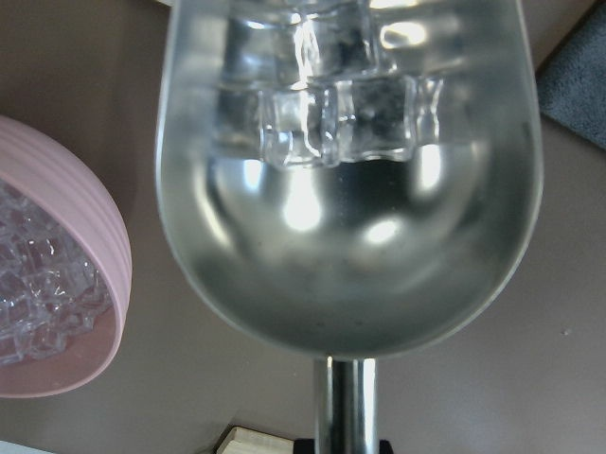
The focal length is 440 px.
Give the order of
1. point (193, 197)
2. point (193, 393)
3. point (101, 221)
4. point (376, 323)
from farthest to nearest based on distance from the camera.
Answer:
point (193, 393) → point (101, 221) → point (193, 197) → point (376, 323)

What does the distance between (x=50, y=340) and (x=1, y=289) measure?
49 mm

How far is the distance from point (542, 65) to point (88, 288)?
31.8cm

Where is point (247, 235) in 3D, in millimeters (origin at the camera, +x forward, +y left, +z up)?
(173, 22, -4)

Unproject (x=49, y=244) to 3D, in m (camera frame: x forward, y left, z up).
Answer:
(0.276, 0.161, -0.012)

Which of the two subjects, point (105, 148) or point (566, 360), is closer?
point (105, 148)

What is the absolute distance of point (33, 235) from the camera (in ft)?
0.890

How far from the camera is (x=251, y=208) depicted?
175mm

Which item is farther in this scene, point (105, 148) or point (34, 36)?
point (105, 148)

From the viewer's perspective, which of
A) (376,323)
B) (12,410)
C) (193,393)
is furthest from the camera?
(12,410)

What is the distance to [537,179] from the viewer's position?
273 millimetres

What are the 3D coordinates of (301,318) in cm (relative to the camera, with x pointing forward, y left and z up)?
(14.6, 0.1, -3.1)

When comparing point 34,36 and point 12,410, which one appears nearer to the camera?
point 34,36

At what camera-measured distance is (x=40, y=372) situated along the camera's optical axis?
0.992 feet

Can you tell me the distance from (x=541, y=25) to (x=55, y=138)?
0.305 meters

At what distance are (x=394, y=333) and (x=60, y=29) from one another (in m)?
0.250

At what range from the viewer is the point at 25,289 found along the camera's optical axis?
11.36 inches

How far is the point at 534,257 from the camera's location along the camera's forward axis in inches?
13.16

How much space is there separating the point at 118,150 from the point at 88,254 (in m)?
0.104

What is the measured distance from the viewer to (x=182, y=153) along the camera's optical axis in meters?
0.174

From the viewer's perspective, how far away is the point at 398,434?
1.588 ft

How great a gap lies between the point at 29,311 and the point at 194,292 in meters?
0.118

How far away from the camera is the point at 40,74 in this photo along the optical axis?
26.6 centimetres
